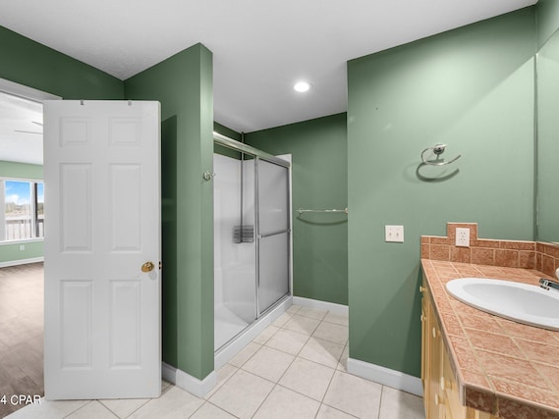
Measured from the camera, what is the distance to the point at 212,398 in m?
1.55

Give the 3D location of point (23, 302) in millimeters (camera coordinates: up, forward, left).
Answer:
(-1285, 3200, 3517)

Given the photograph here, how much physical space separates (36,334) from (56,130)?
2208 mm

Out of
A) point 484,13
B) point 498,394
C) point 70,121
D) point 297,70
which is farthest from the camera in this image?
point 297,70

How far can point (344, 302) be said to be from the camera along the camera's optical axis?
2.71 meters

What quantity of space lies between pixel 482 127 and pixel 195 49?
6.39 ft

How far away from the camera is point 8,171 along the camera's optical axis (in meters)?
5.30

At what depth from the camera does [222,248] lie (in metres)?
2.79

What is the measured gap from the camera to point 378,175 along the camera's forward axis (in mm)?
1636

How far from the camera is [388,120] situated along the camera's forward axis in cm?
160

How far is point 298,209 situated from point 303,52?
1.75 meters

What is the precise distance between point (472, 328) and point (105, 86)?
278 cm

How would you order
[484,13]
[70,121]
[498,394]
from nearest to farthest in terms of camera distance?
1. [498,394]
2. [484,13]
3. [70,121]

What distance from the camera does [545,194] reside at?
1175 millimetres

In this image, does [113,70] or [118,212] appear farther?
[113,70]

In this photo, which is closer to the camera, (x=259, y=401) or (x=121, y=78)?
(x=259, y=401)

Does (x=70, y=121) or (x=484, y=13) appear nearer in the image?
(x=484, y=13)

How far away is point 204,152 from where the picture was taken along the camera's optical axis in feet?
5.28

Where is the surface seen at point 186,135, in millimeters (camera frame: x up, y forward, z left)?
(530, 1649, 669)

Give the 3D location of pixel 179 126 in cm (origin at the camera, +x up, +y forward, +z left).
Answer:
(61, 168, 73)

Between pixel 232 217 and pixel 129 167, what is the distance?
1388 mm

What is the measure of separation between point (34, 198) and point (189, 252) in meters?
6.89

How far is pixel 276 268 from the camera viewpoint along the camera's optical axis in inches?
114
